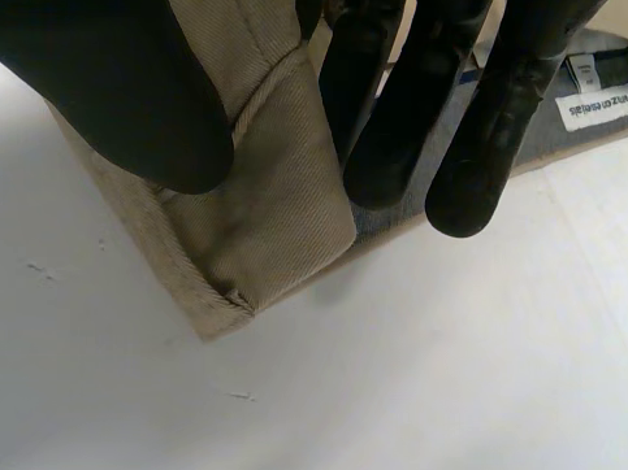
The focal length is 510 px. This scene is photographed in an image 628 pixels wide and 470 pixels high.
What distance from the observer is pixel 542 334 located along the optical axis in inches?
8.06

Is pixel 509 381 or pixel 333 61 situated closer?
pixel 333 61

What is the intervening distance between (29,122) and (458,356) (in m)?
0.154

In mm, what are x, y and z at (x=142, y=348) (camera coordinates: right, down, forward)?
(-45, 30, 134)

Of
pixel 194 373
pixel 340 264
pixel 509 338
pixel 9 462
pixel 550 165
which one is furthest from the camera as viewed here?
pixel 550 165

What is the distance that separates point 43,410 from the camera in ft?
0.395

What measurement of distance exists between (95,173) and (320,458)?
0.103 metres

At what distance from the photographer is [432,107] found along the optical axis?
12.5cm

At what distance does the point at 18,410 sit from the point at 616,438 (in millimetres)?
217

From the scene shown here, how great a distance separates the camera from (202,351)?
0.462 ft

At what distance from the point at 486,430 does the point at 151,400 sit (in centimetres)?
11.6

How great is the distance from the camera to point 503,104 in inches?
4.57

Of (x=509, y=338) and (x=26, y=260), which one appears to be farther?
(x=509, y=338)

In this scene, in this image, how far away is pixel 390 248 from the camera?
0.589 ft

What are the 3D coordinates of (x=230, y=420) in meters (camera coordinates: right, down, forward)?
(-0.023, 0.051, 0.140)

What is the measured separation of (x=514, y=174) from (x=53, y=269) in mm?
179

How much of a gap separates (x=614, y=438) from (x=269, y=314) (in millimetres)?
158

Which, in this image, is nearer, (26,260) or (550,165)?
(26,260)

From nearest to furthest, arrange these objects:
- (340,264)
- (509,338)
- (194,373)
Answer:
(194,373)
(340,264)
(509,338)

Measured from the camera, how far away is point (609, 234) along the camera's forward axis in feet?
0.786

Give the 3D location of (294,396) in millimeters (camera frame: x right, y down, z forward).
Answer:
(-6, 47, 151)

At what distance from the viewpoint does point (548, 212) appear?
223 mm

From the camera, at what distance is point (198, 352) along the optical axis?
0.140m
